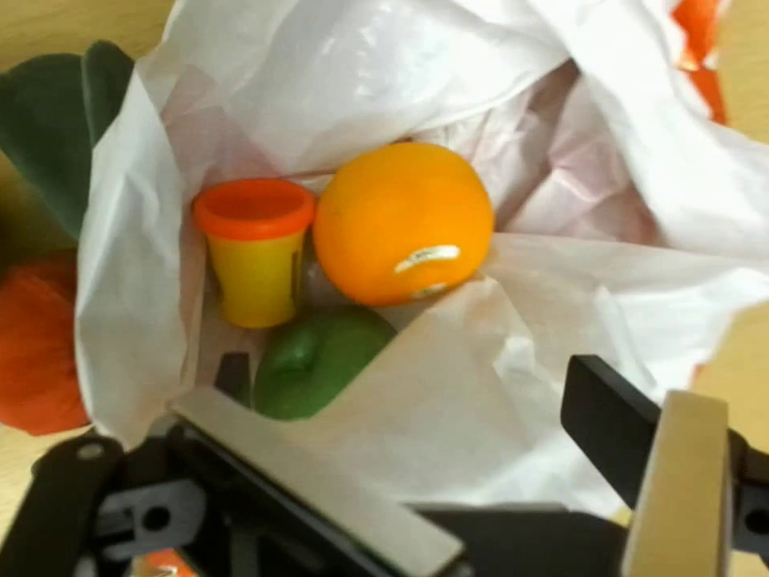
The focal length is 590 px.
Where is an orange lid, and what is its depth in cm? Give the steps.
Position in the image: (258, 209)
Endpoints: (194, 209), (314, 209)
Span in the image = 314 - 194 = 120 px
Actual span ≈ 5.0 cm
Distance = focal length · actual span / span in the image = 590 · 5.0 / 120 = 24.6 cm
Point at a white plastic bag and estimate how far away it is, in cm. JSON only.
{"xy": [286, 82], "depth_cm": 24.3}
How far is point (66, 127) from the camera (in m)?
0.231
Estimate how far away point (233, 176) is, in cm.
26.6
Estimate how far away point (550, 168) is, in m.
0.287
